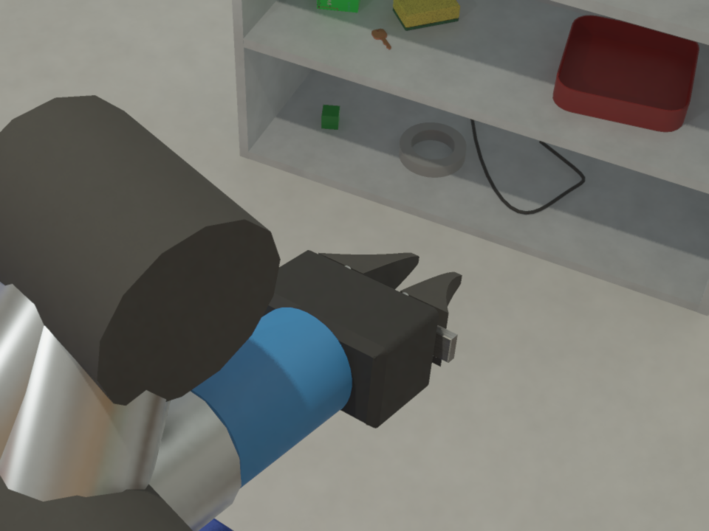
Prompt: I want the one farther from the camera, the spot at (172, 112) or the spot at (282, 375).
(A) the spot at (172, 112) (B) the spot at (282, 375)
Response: (A) the spot at (172, 112)

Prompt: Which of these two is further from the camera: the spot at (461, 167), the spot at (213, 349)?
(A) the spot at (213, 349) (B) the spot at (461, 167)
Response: (B) the spot at (461, 167)

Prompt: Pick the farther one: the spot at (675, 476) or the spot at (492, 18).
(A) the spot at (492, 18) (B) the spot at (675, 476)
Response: (A) the spot at (492, 18)

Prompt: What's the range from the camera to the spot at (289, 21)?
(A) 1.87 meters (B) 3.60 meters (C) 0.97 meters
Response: (A) 1.87 meters

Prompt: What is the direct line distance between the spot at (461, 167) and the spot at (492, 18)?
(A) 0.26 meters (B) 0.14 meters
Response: (A) 0.26 meters

